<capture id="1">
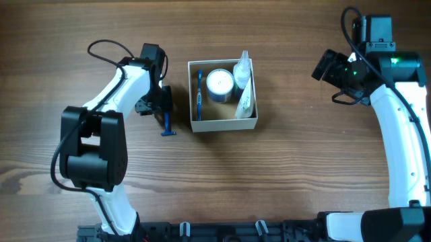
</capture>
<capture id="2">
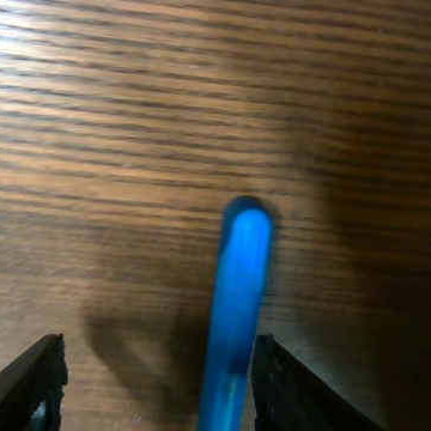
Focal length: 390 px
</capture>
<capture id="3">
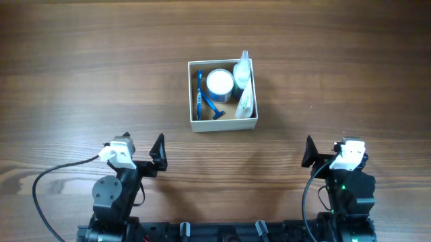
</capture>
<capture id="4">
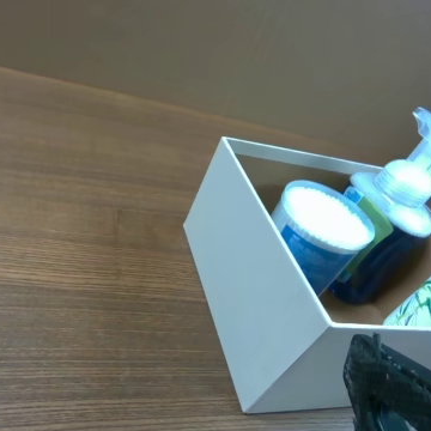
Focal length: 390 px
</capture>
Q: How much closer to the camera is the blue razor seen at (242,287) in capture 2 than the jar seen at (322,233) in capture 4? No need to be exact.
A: 206 mm
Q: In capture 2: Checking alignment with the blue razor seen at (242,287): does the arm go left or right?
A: right
